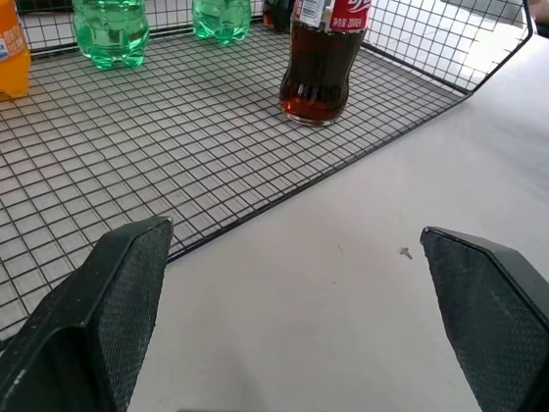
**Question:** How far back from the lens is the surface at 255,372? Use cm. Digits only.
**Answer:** 14.9

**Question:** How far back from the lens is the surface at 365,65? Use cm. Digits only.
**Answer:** 39.0

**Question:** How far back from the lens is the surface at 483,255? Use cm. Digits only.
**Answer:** 8.0

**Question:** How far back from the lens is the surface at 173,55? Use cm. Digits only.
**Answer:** 35.6

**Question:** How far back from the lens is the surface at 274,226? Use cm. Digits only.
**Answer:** 20.6

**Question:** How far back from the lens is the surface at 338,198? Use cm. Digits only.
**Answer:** 23.0

